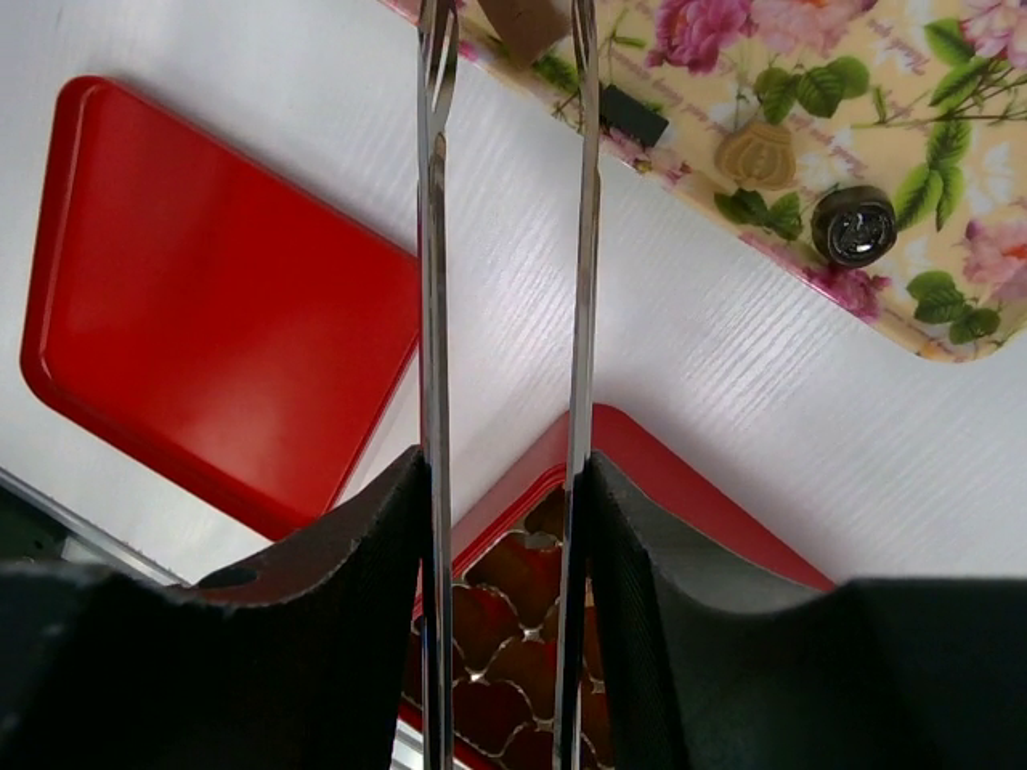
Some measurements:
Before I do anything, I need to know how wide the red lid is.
Around 190 mm
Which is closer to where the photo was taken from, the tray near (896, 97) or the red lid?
The tray
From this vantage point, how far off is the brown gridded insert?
Around 288 mm
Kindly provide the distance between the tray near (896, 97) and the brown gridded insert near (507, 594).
Around 248 mm
